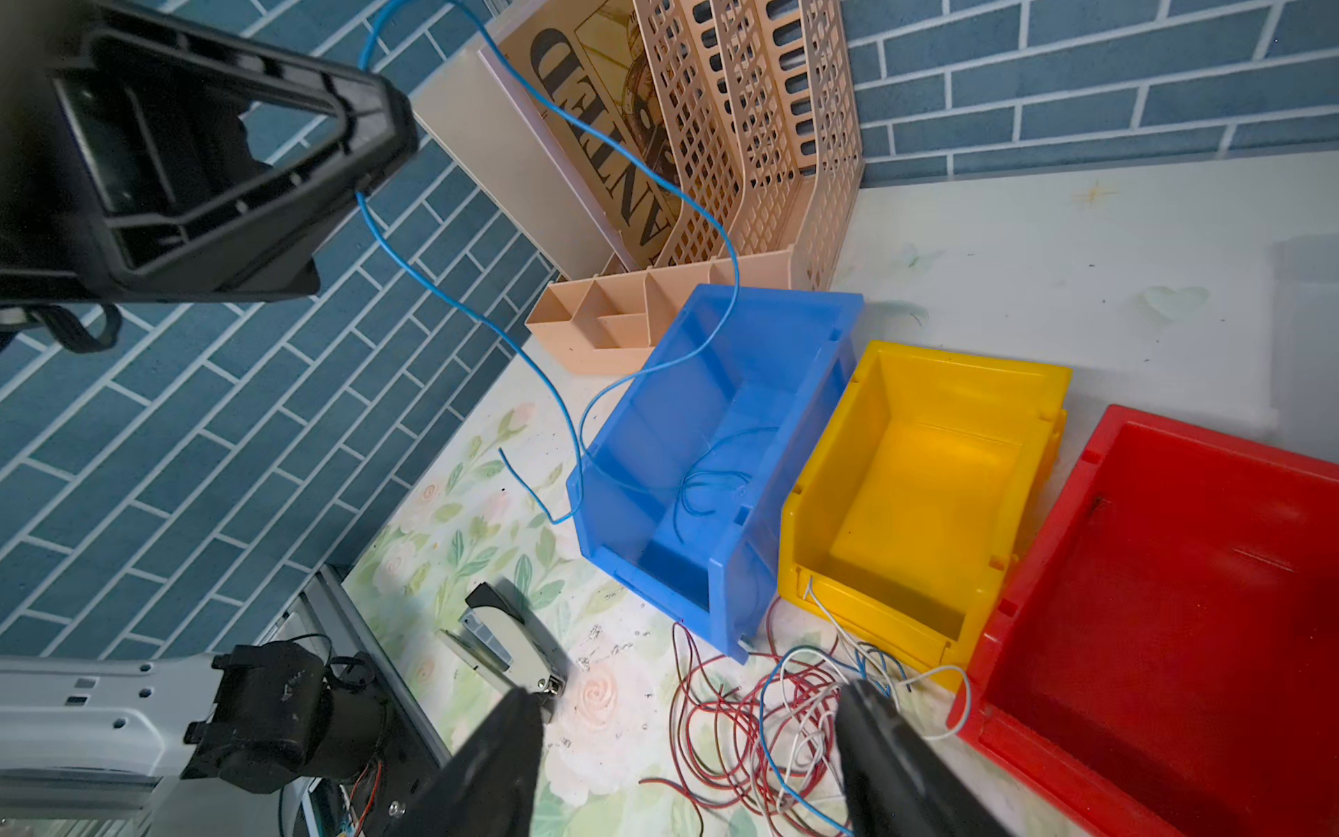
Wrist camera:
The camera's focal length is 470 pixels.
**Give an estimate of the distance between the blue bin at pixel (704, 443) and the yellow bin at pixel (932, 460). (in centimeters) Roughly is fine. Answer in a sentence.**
Taking depth into account, the blue bin at pixel (704, 443) and the yellow bin at pixel (932, 460) are 20 centimeters apart.

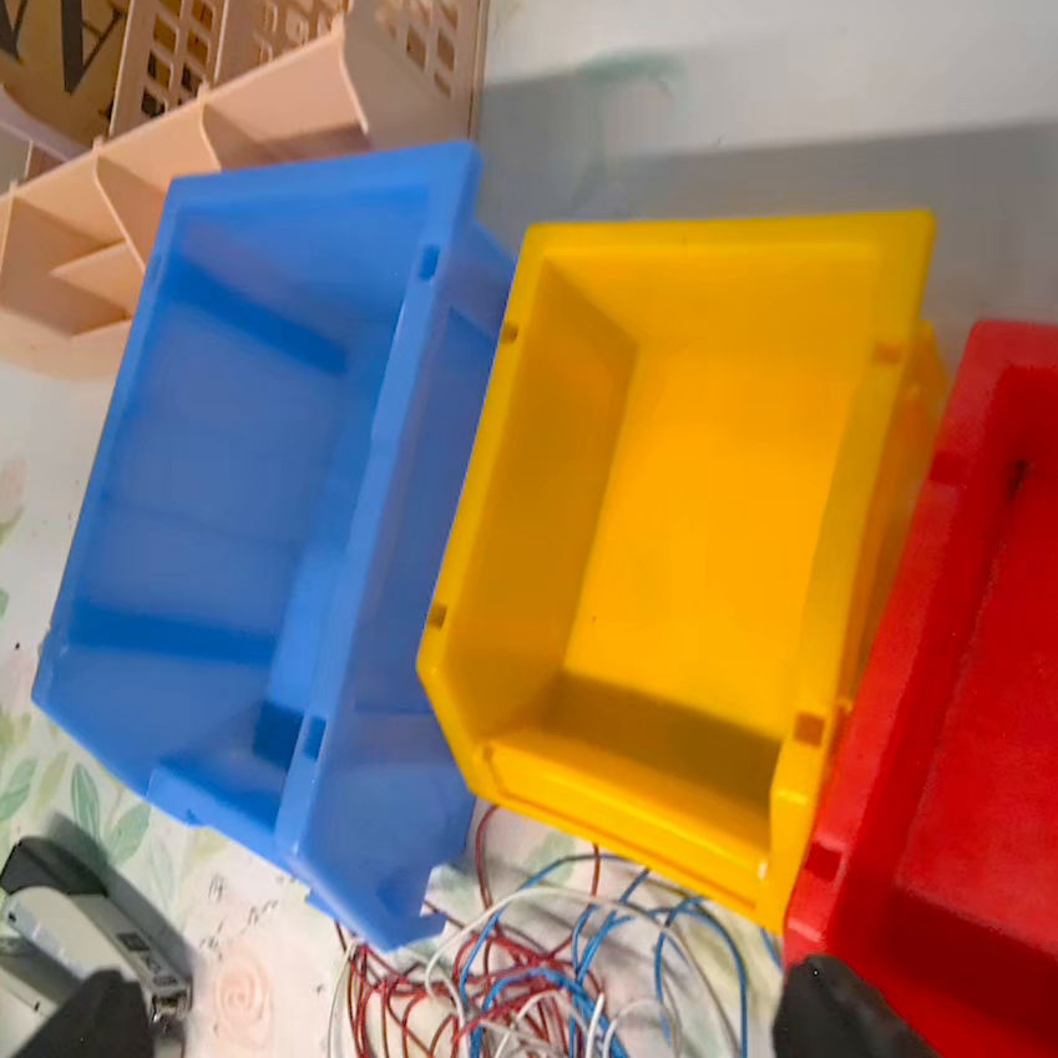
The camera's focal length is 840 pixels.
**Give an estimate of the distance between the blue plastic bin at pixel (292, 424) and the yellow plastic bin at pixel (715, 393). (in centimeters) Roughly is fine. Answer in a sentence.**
Taking depth into account, the blue plastic bin at pixel (292, 424) and the yellow plastic bin at pixel (715, 393) are 19 centimeters apart.

